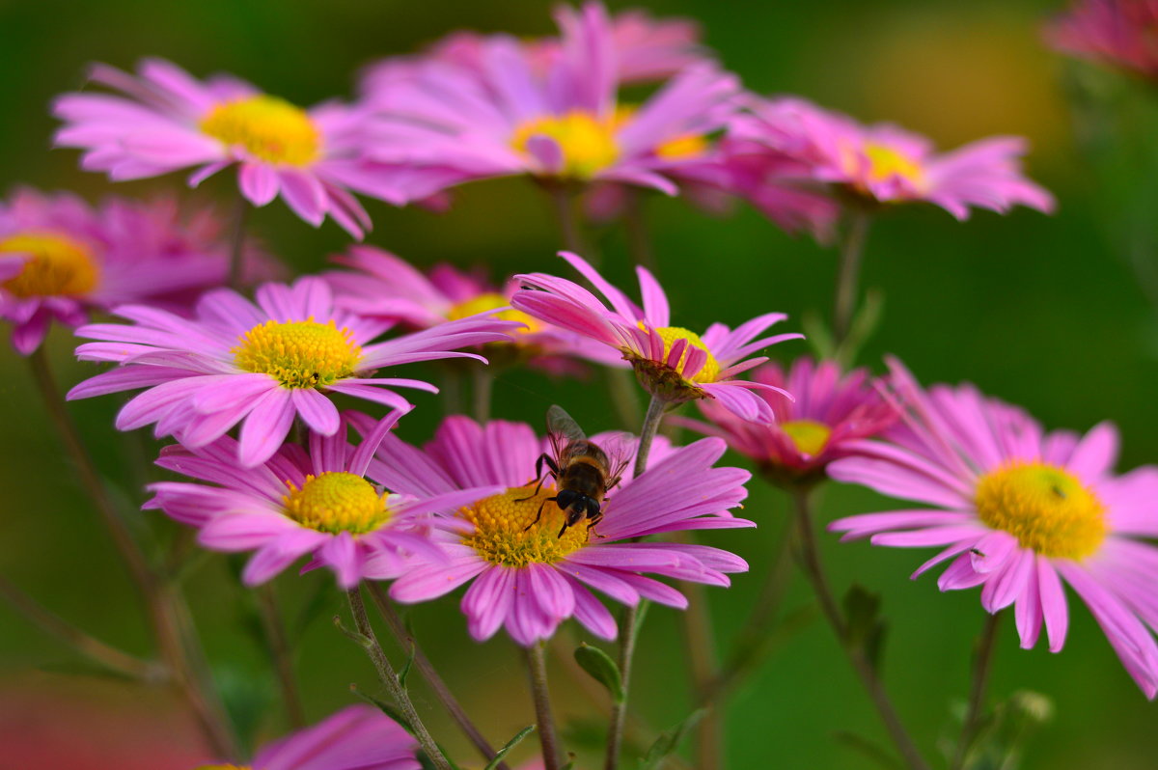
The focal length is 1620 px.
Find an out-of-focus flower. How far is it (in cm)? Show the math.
Location: (260, 364)
Endpoints: (68, 395), (506, 336)
Size in the image = √((506 − 68)² + (395 − 336)²) = 442 px
Actual size ≈ 4.5 cm
Distance = focal length × actual size ÷ size in the image = 1620 × 4.5 ÷ 442 = 16.5 cm
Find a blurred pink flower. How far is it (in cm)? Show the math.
Location: (222, 138)
Endpoints: (56, 100), (396, 201)
Size in the image = √((396 − 56)² + (201 − 100)²) = 355 px
Actual size ≈ 4.7 cm
Distance = focal length × actual size ÷ size in the image = 1620 × 4.7 ÷ 355 = 21.4 cm
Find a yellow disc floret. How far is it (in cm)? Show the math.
Location: (1042, 508)
Endpoints: (978, 481), (1105, 536)
Size in the image = √((1105 − 978)² + (536 − 481)²) = 138 px
Actual size ≈ 1.6 cm
Distance = focal length × actual size ÷ size in the image = 1620 × 1.6 ÷ 138 = 18.8 cm
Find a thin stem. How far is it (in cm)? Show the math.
Location: (280, 653)
Endpoints: (262, 585), (299, 728)
Size in the image = √((299 − 262)² + (728 − 585)²) = 148 px
Actual size ≈ 1.7 cm
Distance = focal length × actual size ÷ size in the image = 1620 × 1.7 ÷ 148 = 18.6 cm
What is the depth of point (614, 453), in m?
0.17
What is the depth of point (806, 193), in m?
0.22
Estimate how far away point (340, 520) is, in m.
0.15
